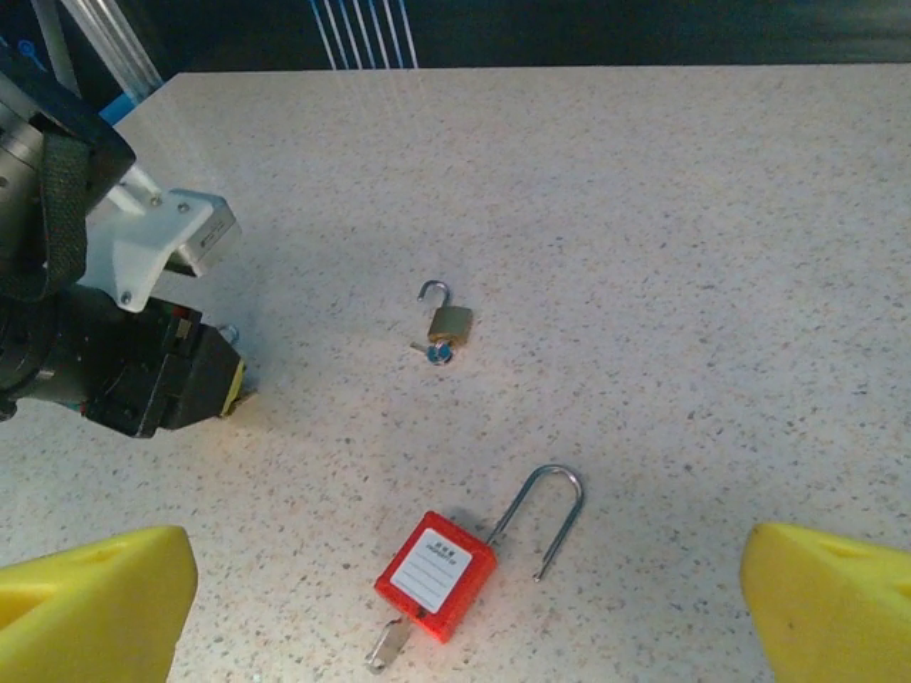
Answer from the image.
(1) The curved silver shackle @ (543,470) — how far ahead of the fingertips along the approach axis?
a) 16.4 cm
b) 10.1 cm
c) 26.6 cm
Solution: a)
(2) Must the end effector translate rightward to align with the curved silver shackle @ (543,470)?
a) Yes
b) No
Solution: a)
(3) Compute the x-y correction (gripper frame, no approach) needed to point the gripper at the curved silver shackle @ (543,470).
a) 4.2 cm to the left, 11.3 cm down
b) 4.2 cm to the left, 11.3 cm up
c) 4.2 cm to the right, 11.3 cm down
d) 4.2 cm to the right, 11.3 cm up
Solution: c)
